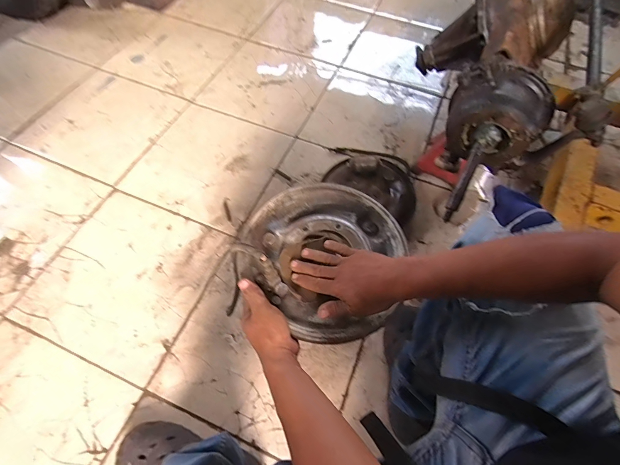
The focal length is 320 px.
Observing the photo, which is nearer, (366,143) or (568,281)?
(568,281)

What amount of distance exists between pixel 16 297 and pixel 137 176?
0.423 meters

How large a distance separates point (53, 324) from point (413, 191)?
0.995m

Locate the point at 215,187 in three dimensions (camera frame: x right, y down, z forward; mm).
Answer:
(-281, -134, 943)

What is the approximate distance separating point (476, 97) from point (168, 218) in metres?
0.802

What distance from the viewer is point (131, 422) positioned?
669mm

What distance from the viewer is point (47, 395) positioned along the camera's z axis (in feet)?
2.242

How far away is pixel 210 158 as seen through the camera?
997 mm

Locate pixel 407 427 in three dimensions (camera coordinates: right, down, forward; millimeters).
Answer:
(193, 386, 629)

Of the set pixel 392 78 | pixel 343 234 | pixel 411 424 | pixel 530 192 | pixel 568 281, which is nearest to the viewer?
pixel 568 281

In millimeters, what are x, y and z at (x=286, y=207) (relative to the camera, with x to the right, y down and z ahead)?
(-41, -44, 561)

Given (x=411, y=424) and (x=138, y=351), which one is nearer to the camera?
(x=411, y=424)

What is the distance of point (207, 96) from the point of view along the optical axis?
3.676 ft

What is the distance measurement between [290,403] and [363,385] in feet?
1.301

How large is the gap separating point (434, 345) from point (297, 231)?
0.307m

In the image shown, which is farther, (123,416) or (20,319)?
(20,319)

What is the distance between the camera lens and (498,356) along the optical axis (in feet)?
1.304

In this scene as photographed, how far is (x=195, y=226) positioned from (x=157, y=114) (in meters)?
0.464

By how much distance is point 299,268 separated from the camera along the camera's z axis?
0.490 metres

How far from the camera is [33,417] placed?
26.18 inches

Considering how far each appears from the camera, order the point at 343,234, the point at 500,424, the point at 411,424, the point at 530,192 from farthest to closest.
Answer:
the point at 530,192 > the point at 411,424 > the point at 343,234 > the point at 500,424

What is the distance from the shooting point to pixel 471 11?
799 mm

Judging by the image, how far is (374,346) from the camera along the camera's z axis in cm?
75.1
